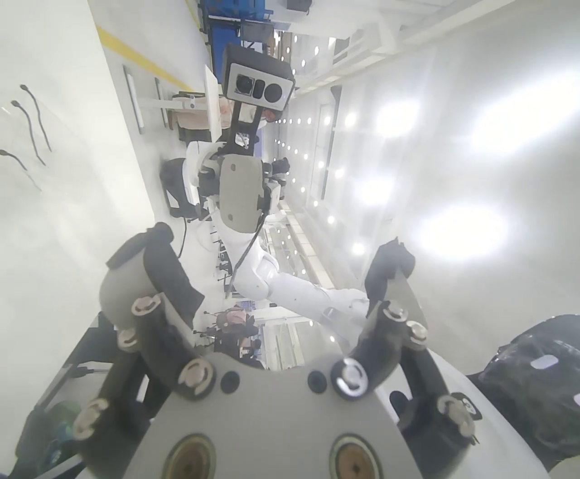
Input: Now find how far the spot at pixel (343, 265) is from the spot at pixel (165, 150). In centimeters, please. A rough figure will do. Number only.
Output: 494
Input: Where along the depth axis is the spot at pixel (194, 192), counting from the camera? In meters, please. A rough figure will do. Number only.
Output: 2.26
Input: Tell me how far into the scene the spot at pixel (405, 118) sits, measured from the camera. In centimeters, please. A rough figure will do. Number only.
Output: 431
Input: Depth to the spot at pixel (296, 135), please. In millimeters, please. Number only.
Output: 7145
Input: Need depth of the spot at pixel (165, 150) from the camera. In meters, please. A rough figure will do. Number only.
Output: 2.37
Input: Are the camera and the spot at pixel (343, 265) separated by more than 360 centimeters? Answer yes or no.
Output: Yes
